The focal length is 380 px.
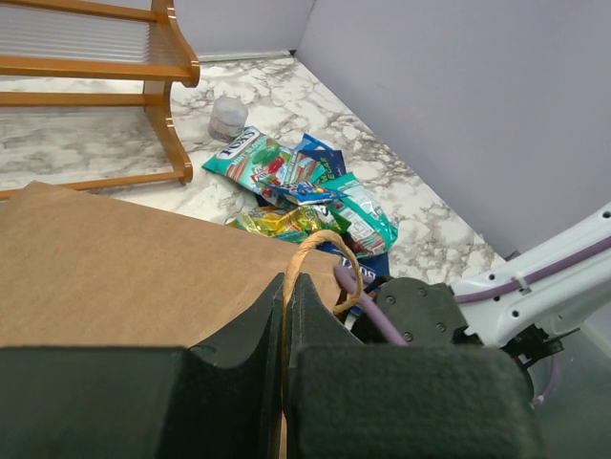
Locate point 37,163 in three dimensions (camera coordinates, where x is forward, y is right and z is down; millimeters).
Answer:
(478, -350, -92)

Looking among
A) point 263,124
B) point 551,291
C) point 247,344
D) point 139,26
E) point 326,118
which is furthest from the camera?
point 326,118

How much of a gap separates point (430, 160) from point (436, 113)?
10.5 centimetres

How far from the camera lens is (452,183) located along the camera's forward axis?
848 mm

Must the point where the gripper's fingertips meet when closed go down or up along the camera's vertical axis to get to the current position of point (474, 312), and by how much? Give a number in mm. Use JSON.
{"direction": "down", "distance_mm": 46}

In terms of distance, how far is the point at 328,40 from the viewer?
924mm

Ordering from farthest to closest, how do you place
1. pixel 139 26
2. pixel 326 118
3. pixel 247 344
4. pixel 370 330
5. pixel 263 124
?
pixel 326 118 → pixel 263 124 → pixel 139 26 → pixel 370 330 → pixel 247 344

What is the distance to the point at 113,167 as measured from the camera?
0.522 metres

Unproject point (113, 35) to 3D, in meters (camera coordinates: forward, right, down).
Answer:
(0.453, -0.240, -0.243)

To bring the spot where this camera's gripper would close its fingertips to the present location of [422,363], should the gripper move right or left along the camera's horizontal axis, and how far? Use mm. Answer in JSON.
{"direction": "right", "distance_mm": 17}

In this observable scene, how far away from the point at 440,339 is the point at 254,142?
470 millimetres

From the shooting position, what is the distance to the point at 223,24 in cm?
77.3

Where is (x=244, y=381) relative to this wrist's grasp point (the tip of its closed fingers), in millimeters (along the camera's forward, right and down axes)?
(-106, 0, -2)

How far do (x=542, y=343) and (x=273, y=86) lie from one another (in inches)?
27.37

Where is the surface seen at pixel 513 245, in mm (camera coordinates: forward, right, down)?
(810, 445, 23)

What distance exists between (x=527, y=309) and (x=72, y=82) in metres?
0.689

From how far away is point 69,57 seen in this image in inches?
15.73

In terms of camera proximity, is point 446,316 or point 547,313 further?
point 547,313

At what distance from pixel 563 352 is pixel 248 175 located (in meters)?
0.649

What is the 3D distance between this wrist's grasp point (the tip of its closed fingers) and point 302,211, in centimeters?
39.0

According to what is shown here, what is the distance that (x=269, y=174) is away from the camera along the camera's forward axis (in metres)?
0.584

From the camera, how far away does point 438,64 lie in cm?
77.4

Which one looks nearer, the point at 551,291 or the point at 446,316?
the point at 446,316

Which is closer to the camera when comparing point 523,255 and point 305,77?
point 523,255

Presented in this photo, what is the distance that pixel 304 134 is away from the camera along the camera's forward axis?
72.8 cm

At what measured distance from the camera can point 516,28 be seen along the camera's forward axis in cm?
66.7

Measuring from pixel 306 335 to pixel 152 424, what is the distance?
5.7 centimetres
